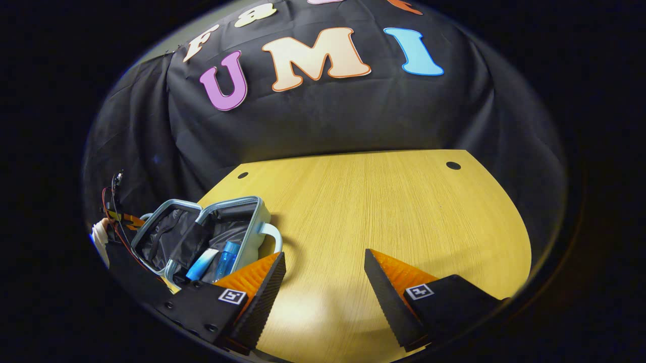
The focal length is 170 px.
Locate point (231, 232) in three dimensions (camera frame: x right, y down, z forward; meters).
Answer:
(-0.244, 0.136, 0.367)

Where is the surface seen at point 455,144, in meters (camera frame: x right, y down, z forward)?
(0.595, -0.215, 0.518)

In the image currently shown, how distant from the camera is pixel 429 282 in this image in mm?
68

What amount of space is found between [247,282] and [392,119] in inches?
25.68

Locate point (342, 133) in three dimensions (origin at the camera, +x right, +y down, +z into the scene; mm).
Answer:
(78, -239, 599)

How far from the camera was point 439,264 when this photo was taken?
8.30 inches

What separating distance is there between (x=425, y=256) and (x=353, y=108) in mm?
567

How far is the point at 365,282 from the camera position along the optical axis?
9.06 inches

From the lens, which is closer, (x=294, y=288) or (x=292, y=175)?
(x=294, y=288)

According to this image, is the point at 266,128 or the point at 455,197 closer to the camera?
the point at 455,197

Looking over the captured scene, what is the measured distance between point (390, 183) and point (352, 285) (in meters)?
0.33

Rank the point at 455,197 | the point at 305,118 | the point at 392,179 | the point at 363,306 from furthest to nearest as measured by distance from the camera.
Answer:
the point at 305,118 → the point at 392,179 → the point at 455,197 → the point at 363,306

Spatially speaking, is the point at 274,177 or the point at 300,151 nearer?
the point at 274,177

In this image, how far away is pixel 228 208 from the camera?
1.272 feet

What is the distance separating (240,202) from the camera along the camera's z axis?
1.234 feet

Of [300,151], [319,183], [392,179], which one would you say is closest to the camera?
[392,179]

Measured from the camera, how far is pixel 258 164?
751 millimetres

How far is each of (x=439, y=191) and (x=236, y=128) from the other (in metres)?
0.84

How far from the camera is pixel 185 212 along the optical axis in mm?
400

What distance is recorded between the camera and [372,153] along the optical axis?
62.5 centimetres

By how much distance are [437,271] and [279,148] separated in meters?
0.73

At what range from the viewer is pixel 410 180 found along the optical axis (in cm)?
43.6

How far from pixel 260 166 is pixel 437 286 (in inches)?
30.52
